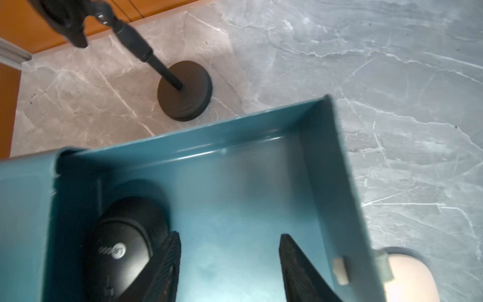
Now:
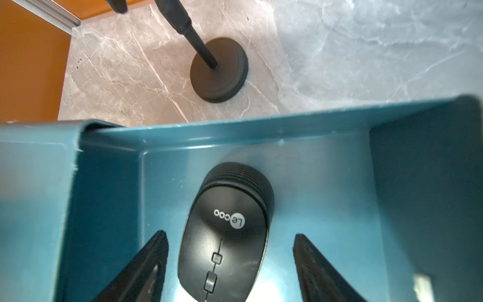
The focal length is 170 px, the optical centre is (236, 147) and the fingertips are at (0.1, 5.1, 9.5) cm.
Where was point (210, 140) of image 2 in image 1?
[171, 153]
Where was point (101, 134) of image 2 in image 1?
[77, 157]
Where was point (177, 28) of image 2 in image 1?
[140, 57]
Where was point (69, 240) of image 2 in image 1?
[51, 261]
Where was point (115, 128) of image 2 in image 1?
[90, 150]
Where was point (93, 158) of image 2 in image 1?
[68, 181]
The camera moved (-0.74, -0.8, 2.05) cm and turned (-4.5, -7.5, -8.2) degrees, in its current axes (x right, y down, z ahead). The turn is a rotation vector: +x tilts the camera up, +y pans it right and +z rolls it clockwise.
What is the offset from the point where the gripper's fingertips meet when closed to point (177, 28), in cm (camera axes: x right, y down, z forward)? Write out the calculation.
In image 1: (140, 57)
Lens distortion: small
Without the rotation = (140, 57) rotated by (4.5, 7.5, 8.2) degrees = (178, 34)
Parallax in y = 34 - 28 = 6 px, too small to triangulate
Depth by eye ≈ 21.6 cm
Right of the camera ≈ -7.4 cm
Down from the camera ≈ -14.2 cm
From the fingertips = (right, down, depth) - fingertips = (-7.4, -14.2, 21.6) - (0.1, 5.1, 9.5) = (-7.5, -19.3, 12.1) cm
Would closing now pinch that exact spot? no
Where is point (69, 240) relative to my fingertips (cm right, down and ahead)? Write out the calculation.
In image 1: (51, 261)
Lens distortion: small
Without the rotation = (51, 261) rotated by (4.5, 7.5, 8.2) degrees = (89, 209)
Parallax in y = 209 - 240 = -31 px
Pixels from centre = 209 - 147 = 62 px
Depth = (focal length × move down - pixels from centre × move ahead) / parallax = (170 × (-0.8) - 62 × 2.05) / (-31) = (-136 - 127.1) / (-31) = -263.1 / (-31) = 8.5 cm
Right of the camera ≈ -8.3 cm
Down from the camera ≈ 4.3 cm
From the fingertips = (right, down, depth) - fingertips = (-8.3, 4.3, 8.5) - (0.1, 5.1, 9.5) = (-8.4, -0.8, -1.0) cm
Would closing now pinch that exact spot? no
